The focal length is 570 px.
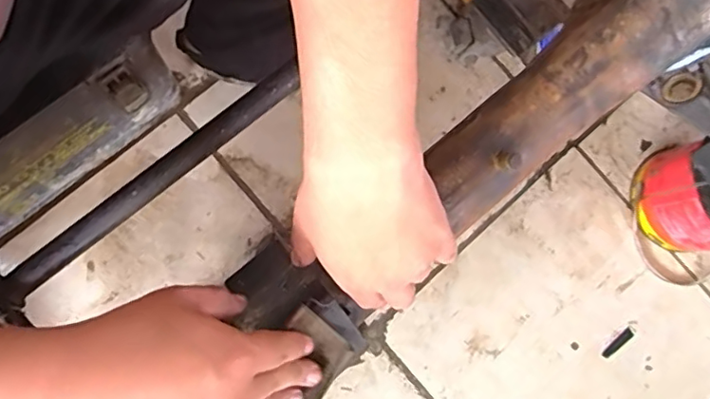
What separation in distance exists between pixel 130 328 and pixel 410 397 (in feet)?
1.729

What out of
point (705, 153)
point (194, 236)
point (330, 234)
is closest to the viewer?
point (330, 234)

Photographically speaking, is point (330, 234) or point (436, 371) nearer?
point (330, 234)

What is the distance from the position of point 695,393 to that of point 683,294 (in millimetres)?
130

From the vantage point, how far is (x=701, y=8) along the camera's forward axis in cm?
45.6

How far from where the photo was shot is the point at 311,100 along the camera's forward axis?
299 mm

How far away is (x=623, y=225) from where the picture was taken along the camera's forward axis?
0.803m

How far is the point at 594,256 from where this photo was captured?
0.793 m

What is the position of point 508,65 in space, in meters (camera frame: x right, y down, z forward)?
(0.225, -0.197, 0.838)

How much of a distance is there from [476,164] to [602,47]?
0.145m

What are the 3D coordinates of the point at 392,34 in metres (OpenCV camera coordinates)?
(0.019, -0.083, 0.286)

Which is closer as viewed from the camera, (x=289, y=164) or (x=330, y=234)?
(x=330, y=234)

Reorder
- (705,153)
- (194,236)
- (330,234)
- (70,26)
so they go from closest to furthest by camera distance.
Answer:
(330,234) < (70,26) < (705,153) < (194,236)

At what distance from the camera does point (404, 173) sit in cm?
30.7

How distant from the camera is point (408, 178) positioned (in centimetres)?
31.0

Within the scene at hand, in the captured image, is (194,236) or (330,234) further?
(194,236)

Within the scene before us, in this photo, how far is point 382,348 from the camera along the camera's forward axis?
763 millimetres

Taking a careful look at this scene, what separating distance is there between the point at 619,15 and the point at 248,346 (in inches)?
15.58

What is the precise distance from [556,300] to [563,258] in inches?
2.30

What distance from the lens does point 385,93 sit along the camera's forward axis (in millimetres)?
290

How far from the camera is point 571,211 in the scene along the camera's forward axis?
0.805m

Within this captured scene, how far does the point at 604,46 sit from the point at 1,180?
60.7cm

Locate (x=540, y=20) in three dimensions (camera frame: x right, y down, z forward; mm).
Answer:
(221, -213, 678)
